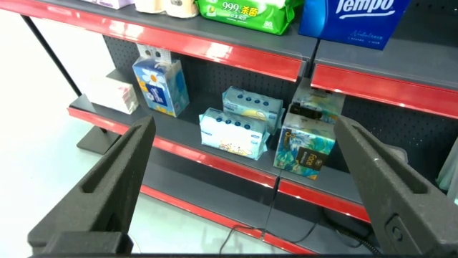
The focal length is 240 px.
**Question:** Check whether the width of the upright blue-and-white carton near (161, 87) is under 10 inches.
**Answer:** yes

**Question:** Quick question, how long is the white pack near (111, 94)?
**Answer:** 8.1 inches

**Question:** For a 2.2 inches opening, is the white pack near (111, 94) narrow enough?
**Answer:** no

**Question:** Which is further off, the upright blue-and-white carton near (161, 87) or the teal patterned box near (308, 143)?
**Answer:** the upright blue-and-white carton

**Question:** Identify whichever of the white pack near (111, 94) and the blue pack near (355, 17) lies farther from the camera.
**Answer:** the white pack

